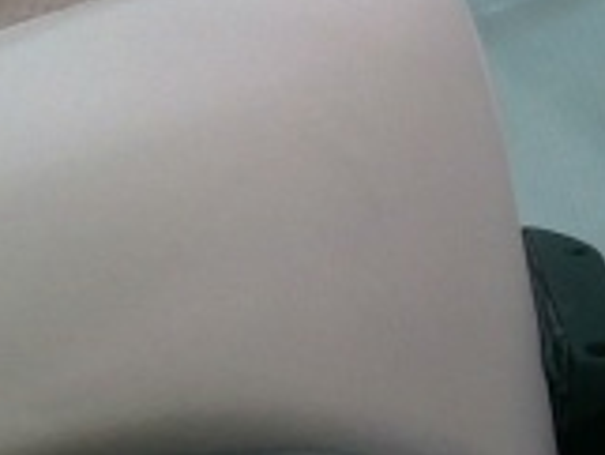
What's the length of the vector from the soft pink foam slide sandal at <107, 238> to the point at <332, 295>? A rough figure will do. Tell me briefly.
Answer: Looks like 0.02 m.
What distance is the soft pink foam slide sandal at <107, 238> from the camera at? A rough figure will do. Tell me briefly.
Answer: 0.08 m from the camera.
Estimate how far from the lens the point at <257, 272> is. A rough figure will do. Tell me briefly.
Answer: Close to 0.07 m.
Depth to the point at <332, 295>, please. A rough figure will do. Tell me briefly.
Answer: Close to 0.07 m.
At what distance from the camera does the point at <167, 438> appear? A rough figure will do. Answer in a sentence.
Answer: It's 0.07 m away.
